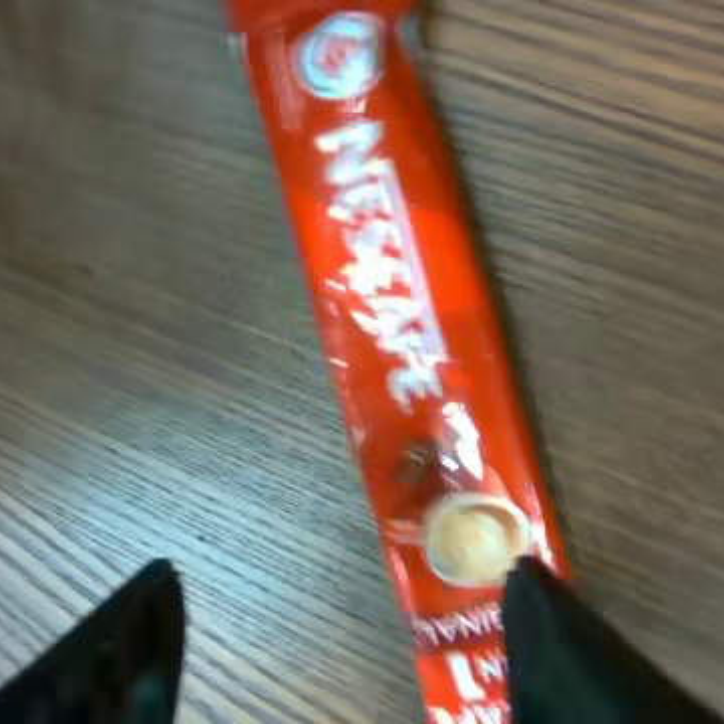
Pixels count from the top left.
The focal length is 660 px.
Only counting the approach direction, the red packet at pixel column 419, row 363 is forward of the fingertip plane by 30 mm.
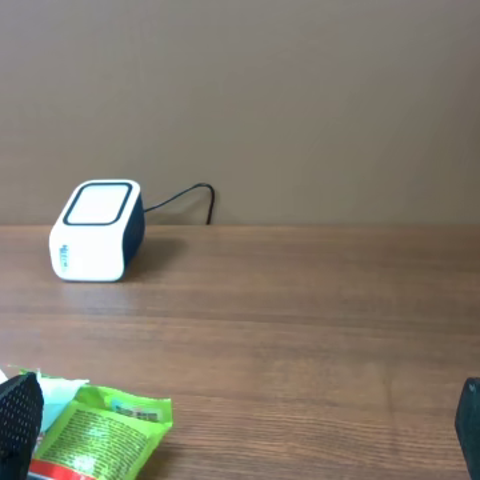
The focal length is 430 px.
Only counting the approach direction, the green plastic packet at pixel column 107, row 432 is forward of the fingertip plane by 119 mm.
